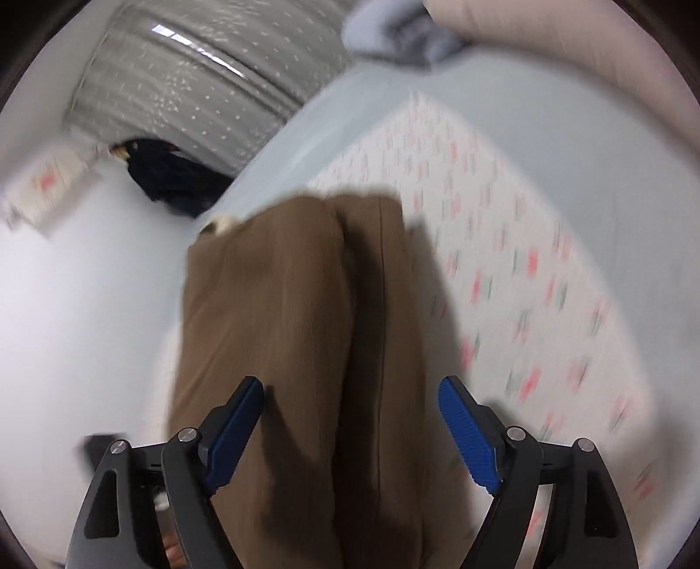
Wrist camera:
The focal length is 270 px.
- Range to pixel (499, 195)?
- 7.0in.
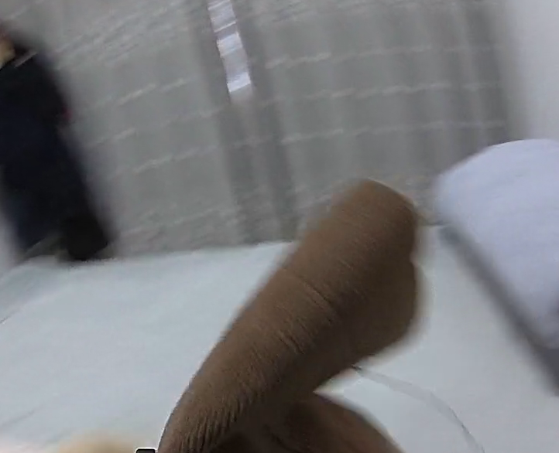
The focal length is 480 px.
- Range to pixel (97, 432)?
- 21.3in.
